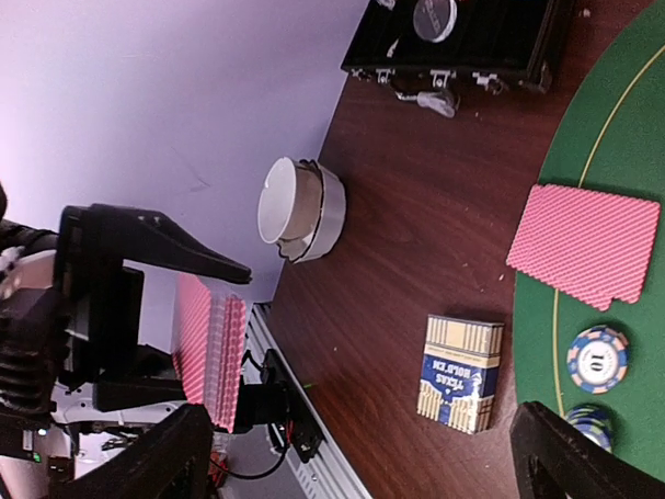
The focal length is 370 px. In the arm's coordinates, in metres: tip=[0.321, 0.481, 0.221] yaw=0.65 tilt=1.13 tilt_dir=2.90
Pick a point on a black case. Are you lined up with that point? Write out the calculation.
Black case: pixel (505, 43)
Going straight down, the gripper lands at: (591, 376)
Gap right in the image ~ 0.004 m
Gap up in the image ~ 0.265 m
Image right, in the arm's axes = (cos(yaw), sin(yaw)) = (cos(0.65), sin(0.65)) = (0.796, 0.605)
Image up, in the arm's axes = (-sin(yaw), cos(yaw)) = (-0.605, 0.796)
Move = gap right * image right + gap up * image up = 0.004 * (0.796, 0.605) + 0.265 * (-0.605, 0.796) = (-0.157, 0.213) m
New position = tip + move = (0.321, 0.481) + (-0.157, 0.213) = (0.164, 0.694) m
Distance to move = sqrt((-0.157)**2 + 0.213**2) = 0.265 m
Lined up (within 0.02 m)? 0.265 >= 0.02, so no
